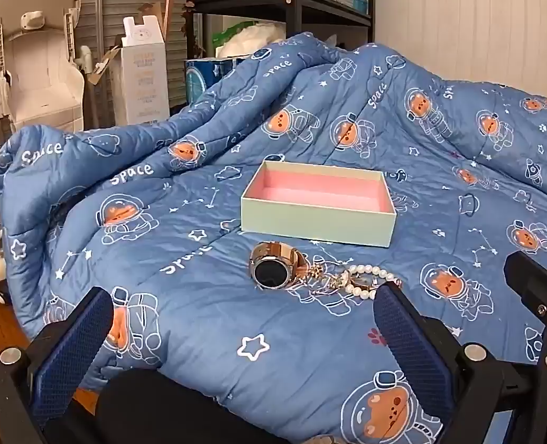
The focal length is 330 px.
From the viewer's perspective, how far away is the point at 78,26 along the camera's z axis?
113.5cm

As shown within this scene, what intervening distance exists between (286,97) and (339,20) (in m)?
0.857

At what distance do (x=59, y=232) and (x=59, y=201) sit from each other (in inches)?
1.82

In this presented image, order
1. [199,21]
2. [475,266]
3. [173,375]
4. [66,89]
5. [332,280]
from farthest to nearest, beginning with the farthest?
[199,21] → [66,89] → [475,266] → [332,280] → [173,375]

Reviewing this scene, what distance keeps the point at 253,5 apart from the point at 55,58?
36.65 inches

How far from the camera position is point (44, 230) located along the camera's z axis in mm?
385

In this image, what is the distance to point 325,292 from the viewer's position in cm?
32.9

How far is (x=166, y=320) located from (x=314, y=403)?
15.2cm

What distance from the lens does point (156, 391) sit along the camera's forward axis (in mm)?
260

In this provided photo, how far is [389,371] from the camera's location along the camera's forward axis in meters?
0.242

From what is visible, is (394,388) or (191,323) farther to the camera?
(191,323)

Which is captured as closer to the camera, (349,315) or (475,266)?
(349,315)

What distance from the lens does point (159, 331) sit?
0.909 ft

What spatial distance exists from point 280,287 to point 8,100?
1.300 meters

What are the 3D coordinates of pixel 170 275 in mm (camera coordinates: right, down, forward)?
(-107, 58, 328)

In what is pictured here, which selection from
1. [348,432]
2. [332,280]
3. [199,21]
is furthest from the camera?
[199,21]

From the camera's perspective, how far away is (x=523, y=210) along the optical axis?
0.468 m

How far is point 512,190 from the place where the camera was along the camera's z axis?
576 millimetres

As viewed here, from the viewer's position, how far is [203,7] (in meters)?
0.989

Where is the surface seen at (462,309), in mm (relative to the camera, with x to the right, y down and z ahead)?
(211, 101, 308)

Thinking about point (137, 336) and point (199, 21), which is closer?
point (137, 336)

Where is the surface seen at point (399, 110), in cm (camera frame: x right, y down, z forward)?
(28.3, -24.1, 65.1)

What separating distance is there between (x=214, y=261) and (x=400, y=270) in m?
0.220
